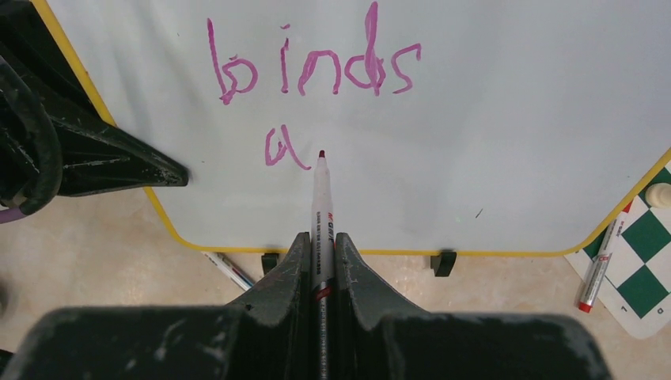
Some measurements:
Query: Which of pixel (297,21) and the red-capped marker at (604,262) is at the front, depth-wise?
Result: pixel (297,21)
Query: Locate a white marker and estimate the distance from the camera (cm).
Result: (322,199), 15.9 centimetres
